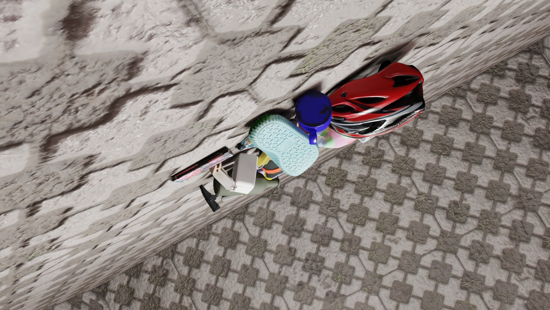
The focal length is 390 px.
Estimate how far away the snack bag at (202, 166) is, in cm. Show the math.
Edge pixels: (172, 181), (230, 149)
Actual span ≈ 16.2 cm
Span in pixels = sqrt((230 - 172)^2 + (181 - 149)^2) = 66 px
Distance = focal length * actual span / span in pixels = 390 * 16.2 / 66 = 95.7 cm
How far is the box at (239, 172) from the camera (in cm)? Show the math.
Edge pixels: (210, 170), (256, 170)
Actual span ≈ 13.0 cm
Span in pixels = 256 - 210 = 46 px
Distance = focal length * actual span / span in pixels = 390 * 13.0 / 46 = 110.2 cm
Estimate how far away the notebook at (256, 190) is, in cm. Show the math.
Edge pixels: (221, 195), (279, 178)
Actual span ≈ 21.8 cm
Span in pixels = sqrt((279 - 221)^2 + (195 - 178)^2) = 60 px
Distance = focal length * actual span / span in pixels = 390 * 21.8 / 60 = 141.7 cm
